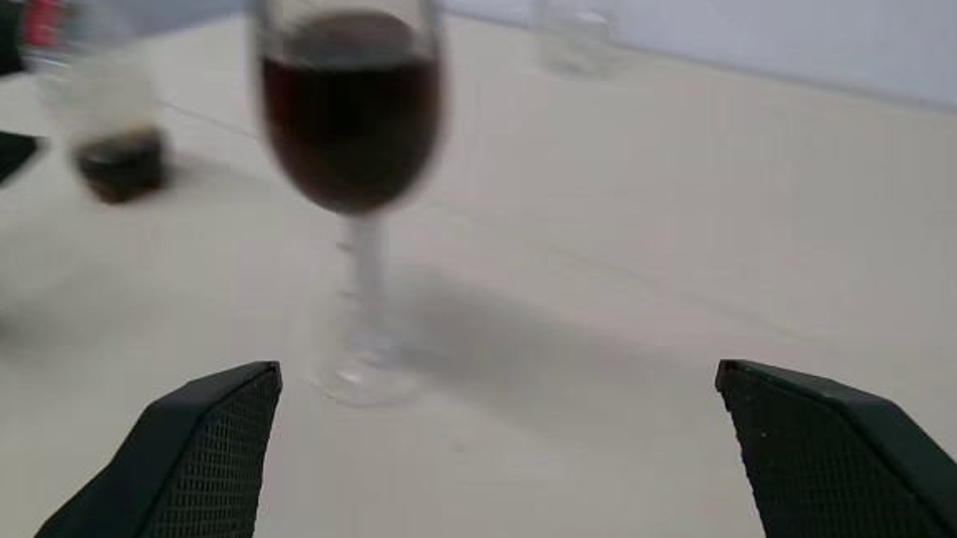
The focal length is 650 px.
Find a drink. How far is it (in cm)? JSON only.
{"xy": [120, 166], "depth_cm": 42.3}
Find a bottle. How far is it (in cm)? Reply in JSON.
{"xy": [83, 55], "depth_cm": 38.8}
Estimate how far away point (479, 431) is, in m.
0.282
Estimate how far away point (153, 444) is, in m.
0.071
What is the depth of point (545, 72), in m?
0.598
